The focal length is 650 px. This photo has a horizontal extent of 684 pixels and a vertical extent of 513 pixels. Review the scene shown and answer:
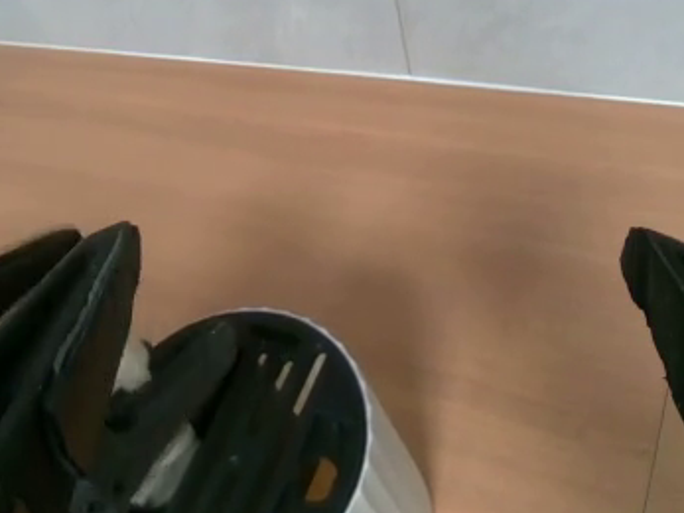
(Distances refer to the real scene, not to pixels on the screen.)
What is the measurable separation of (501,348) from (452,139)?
0.859ft

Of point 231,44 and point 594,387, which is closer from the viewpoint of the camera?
point 594,387

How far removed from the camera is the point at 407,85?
0.758 meters

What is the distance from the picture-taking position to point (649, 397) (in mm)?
483

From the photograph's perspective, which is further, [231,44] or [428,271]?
[231,44]

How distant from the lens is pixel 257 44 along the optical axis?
0.829 m

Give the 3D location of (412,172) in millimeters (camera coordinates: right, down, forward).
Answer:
(74, -89, 685)

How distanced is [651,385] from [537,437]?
96mm

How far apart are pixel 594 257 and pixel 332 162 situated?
0.301 meters

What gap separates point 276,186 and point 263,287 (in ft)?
0.453

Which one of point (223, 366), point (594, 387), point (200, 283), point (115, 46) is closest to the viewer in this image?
point (223, 366)

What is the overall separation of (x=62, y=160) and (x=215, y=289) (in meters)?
0.358

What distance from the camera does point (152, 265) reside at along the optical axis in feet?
2.231

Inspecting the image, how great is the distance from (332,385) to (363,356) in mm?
255

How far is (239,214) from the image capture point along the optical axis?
70.8cm

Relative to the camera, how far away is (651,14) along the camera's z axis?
1.903 feet

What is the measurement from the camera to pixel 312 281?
628 mm

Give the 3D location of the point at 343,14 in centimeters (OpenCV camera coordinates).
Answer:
(0.1, -27.4, 73.0)

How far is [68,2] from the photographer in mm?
920

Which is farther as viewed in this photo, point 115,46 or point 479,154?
point 115,46

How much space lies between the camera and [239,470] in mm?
294

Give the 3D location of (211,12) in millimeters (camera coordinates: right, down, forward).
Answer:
(-166, -309, 815)

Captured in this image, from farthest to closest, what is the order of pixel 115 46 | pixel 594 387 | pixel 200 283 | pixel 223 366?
pixel 115 46 → pixel 200 283 → pixel 594 387 → pixel 223 366
